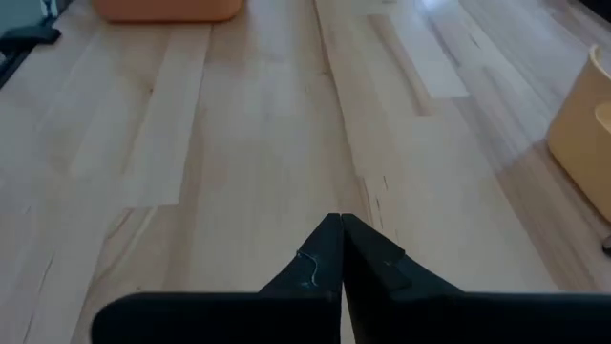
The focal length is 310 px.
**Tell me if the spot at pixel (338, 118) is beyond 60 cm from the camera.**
no

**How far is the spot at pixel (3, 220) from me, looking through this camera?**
about 21.9 cm

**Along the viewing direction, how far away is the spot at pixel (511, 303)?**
about 3.4 cm

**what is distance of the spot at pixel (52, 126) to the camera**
about 27.7 cm

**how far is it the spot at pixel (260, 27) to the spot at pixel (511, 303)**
about 41.4 cm

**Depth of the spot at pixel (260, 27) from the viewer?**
about 38.9 cm

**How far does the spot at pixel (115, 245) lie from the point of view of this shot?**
about 20.9 cm

